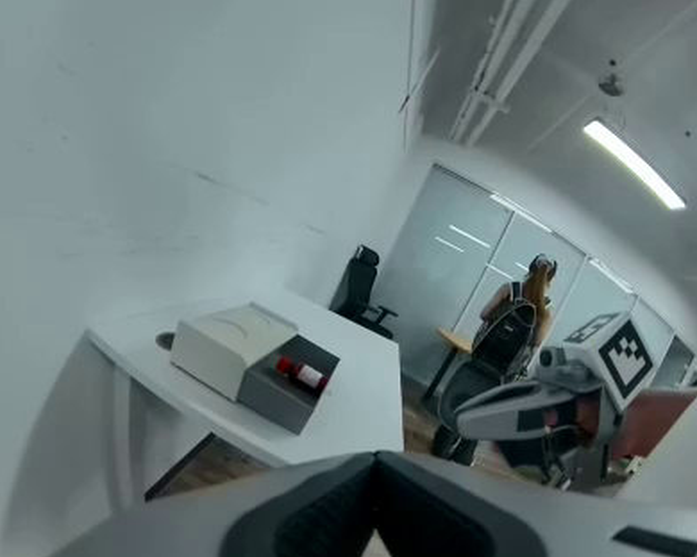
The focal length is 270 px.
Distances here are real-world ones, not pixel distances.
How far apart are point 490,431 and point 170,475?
1162 millimetres

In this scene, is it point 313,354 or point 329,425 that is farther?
point 313,354

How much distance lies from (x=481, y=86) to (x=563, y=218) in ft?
5.843

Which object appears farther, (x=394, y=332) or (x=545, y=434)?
(x=394, y=332)

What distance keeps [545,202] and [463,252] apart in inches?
43.00

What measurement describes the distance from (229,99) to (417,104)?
1.850 meters

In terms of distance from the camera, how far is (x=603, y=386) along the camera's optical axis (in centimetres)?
14.7

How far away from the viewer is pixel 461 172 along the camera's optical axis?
2.673 metres

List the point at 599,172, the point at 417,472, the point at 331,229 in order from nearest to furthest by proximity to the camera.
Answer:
the point at 417,472 → the point at 331,229 → the point at 599,172

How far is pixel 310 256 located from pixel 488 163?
235.5cm

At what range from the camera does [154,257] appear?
47.1 centimetres

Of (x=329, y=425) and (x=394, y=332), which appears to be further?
(x=394, y=332)

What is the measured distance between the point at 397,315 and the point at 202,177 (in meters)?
2.557

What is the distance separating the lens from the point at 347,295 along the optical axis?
2.709 m

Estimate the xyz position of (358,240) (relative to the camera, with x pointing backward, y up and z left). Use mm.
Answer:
(-2406, 343, -85)

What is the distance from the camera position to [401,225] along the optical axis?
9.269 ft

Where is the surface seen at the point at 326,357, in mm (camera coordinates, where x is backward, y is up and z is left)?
(-600, -182, 53)

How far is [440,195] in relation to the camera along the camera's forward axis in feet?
9.090

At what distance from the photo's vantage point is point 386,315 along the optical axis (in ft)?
9.616

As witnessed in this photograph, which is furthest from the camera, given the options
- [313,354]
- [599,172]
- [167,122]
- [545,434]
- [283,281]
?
[599,172]

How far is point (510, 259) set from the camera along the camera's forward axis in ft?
8.729

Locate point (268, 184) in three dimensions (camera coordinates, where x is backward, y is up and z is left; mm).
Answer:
(-754, 268, 224)

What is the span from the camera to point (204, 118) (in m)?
0.437
